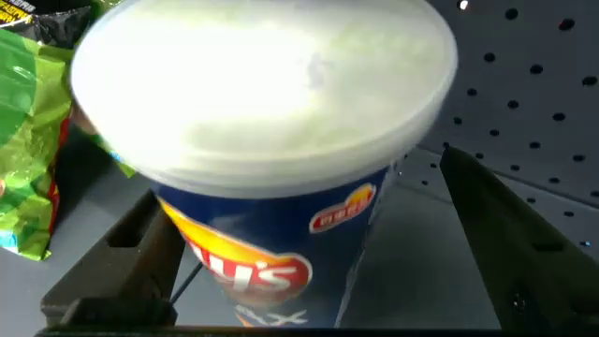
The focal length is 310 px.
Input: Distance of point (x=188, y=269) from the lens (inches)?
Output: approximately 9.3 inches
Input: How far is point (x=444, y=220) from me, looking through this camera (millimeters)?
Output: approximately 260 millimeters
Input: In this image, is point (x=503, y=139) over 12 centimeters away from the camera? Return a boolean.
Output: true
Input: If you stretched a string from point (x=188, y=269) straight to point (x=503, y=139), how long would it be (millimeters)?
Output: approximately 246 millimeters
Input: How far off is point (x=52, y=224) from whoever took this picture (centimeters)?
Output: approximately 25.7 centimeters
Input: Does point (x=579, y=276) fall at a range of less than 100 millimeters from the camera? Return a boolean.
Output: true
